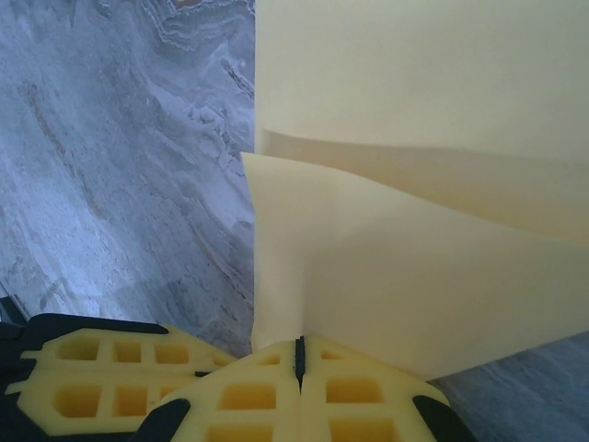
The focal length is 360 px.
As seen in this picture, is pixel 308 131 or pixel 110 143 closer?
pixel 308 131

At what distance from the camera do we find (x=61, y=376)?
0.291ft

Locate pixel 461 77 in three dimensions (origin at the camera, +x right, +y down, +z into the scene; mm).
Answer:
(29, -25, 62)

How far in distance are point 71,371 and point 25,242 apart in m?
0.28

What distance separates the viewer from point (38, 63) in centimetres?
20.2

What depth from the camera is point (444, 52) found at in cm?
6.3

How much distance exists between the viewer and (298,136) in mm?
88

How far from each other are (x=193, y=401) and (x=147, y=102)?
0.355 ft

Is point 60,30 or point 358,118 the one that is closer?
point 358,118

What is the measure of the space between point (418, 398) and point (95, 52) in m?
0.17

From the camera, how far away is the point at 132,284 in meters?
0.17

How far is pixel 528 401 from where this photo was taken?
0.06m

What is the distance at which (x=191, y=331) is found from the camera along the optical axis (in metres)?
0.14

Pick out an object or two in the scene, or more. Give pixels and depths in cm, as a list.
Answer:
- paper (414, 276): 7.3 cm

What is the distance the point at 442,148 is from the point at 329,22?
3.7 centimetres

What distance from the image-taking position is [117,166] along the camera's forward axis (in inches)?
6.21

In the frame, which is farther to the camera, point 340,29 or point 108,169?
point 108,169

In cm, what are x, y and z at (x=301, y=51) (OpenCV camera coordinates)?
(0.1, -3.9, 8.3)
